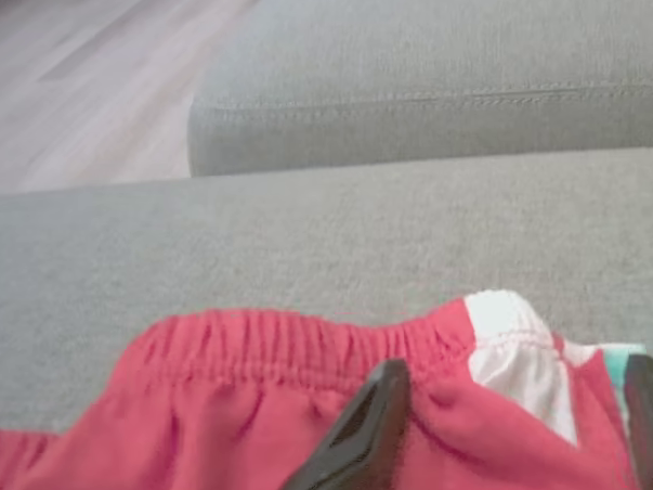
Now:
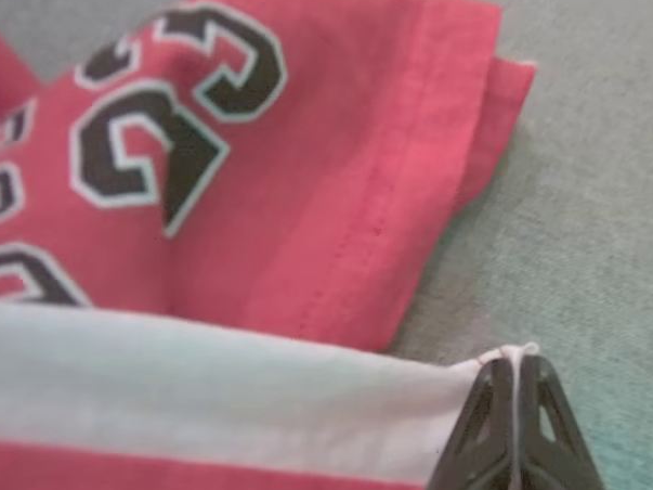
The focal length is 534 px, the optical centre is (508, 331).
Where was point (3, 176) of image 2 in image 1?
out of view
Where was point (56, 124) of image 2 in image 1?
out of view
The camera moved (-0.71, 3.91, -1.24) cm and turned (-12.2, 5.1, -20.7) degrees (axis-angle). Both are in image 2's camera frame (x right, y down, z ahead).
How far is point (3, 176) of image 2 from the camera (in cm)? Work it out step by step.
Match in image 1: out of view, so can't triangulate
Depth by eye: about 7.2 cm
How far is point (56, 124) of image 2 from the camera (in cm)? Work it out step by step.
Match in image 1: out of view, so can't triangulate
Depth by eye: about 7.3 cm
